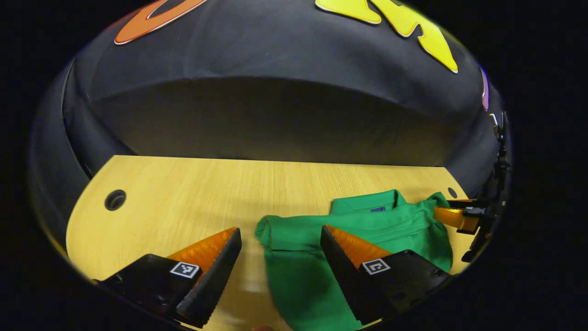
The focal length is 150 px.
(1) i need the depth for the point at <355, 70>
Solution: It's roughly 13.5 centimeters from the lens.
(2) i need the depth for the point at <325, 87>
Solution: It's roughly 15.7 centimeters from the lens.
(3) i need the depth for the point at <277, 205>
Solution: It's roughly 19.8 centimeters from the lens.
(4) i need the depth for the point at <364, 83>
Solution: It's roughly 14.9 centimeters from the lens.
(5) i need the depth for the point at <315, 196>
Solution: It's roughly 21.7 centimeters from the lens.
